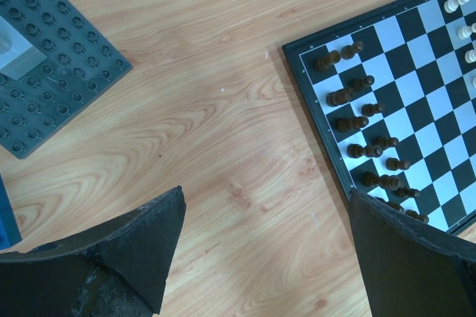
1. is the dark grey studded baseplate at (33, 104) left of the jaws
yes
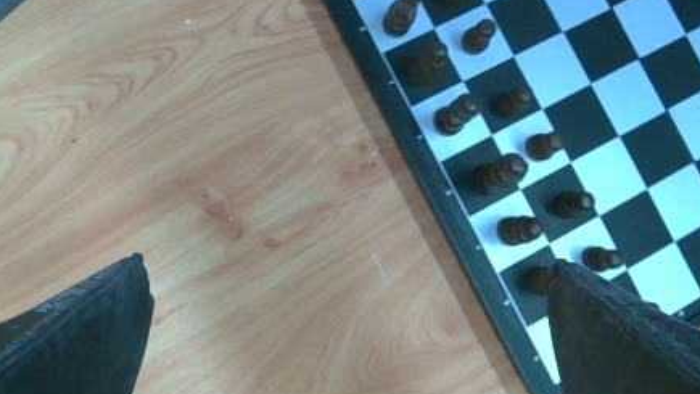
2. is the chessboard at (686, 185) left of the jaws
no
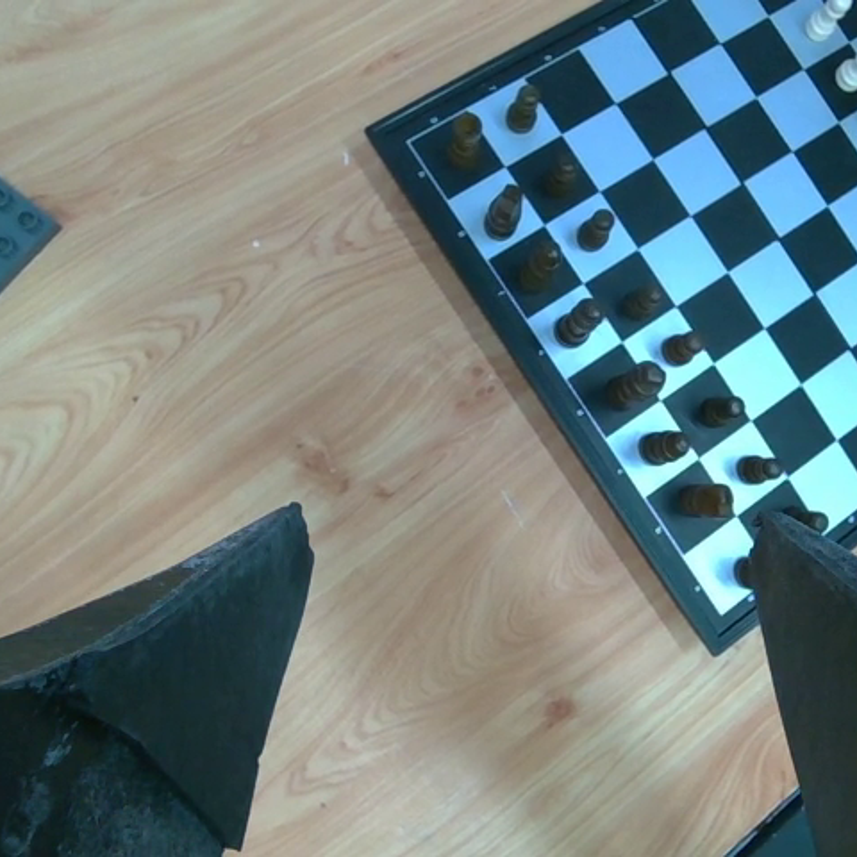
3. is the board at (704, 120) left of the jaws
no
